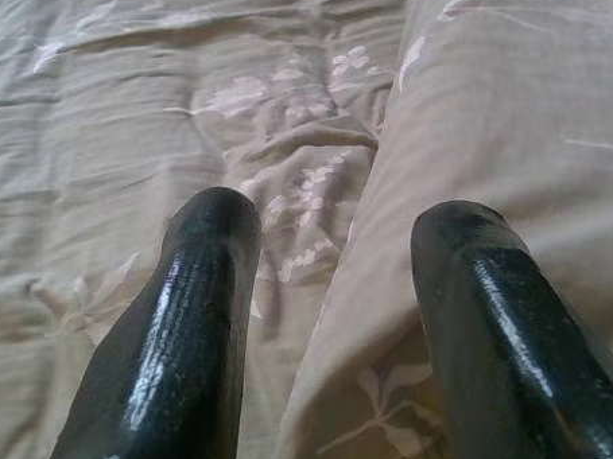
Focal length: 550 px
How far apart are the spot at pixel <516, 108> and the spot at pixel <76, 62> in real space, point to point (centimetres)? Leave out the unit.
44.7
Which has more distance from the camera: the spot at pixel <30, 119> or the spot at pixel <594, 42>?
spot at pixel <30, 119>
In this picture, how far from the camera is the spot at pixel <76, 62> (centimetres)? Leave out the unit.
55.7
